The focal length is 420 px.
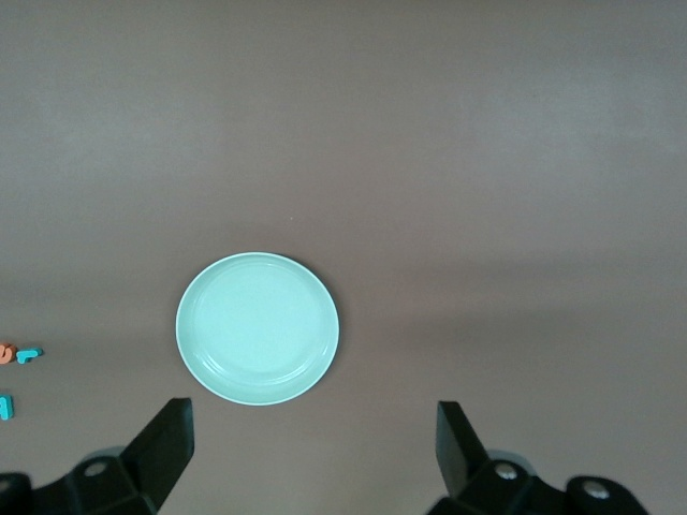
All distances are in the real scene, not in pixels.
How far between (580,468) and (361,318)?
39.9 cm

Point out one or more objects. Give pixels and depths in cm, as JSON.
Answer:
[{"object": "green plate", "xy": [258, 326], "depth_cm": 53.3}]

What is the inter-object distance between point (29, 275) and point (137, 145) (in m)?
0.213

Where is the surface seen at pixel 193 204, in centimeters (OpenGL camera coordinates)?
(-18.5, 6.7, -50.3)

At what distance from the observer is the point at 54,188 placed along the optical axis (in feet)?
1.609

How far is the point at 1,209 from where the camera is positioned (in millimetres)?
492

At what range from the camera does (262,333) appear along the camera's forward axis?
0.535 meters

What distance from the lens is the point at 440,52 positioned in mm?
487

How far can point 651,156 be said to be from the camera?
52.2 centimetres

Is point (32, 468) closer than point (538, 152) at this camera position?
No

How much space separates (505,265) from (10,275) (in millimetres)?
620

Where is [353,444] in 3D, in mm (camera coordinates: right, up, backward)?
(10, -258, -574)

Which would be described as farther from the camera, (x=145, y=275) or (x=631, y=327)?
(x=631, y=327)

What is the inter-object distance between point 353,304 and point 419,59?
12.10 inches

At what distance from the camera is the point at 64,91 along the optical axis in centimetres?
47.2

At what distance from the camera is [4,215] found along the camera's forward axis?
493mm

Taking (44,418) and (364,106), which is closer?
(364,106)

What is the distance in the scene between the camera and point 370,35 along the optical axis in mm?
479
